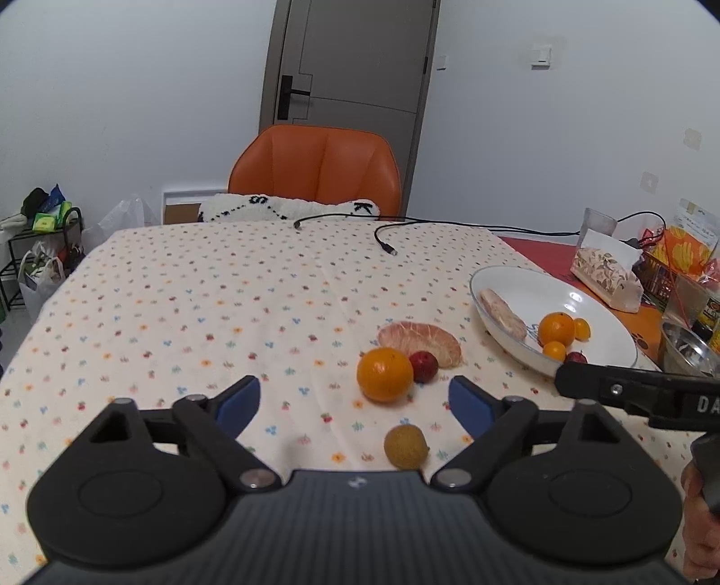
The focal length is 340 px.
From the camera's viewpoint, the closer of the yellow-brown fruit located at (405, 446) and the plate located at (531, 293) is the yellow-brown fruit.
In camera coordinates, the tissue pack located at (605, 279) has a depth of 44.6 cm.
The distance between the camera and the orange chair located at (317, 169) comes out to 90.7 cm.
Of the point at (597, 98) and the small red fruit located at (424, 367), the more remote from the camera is the point at (597, 98).
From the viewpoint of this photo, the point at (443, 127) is 151.1 cm away.
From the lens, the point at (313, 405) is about 21.7 cm away.
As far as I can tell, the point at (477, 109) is 124.8 cm from the camera.
